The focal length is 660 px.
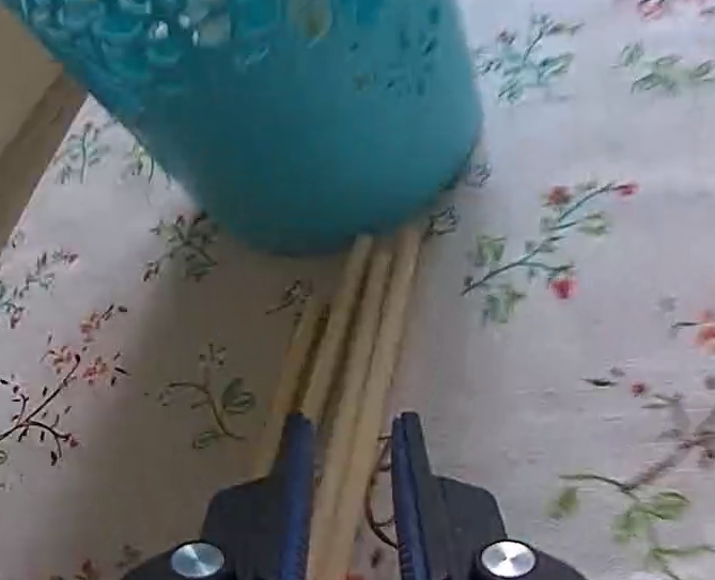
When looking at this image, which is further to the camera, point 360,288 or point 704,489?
point 360,288

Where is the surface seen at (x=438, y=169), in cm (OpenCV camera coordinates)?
(2.3, -3.5, 18.6)

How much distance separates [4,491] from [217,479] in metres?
0.085

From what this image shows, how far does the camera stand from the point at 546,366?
14.7 cm

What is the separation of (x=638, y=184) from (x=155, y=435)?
0.152 metres

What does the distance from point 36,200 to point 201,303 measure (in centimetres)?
13.8

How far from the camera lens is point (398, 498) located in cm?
9.8

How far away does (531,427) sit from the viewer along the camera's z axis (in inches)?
5.50

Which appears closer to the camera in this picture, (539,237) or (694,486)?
(694,486)

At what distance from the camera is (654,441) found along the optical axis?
0.413 feet

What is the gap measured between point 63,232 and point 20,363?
0.207ft

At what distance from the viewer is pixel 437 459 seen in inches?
5.70

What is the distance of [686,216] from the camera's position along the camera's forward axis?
0.153 meters

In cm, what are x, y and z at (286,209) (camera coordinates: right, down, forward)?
(-1.9, -2.2, 18.0)

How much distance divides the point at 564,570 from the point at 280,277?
0.137m

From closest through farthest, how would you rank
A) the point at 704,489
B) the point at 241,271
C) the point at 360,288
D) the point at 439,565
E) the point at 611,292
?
the point at 439,565
the point at 704,489
the point at 611,292
the point at 360,288
the point at 241,271

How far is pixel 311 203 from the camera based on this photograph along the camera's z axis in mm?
177

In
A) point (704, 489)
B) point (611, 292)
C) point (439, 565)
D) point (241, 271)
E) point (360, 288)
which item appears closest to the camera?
point (439, 565)

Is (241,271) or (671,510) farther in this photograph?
(241,271)

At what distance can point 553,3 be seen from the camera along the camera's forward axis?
0.731ft

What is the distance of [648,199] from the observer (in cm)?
16.1

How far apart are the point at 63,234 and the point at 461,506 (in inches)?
8.69

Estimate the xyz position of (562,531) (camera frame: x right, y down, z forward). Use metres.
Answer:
(0.042, 0.049, 0.123)
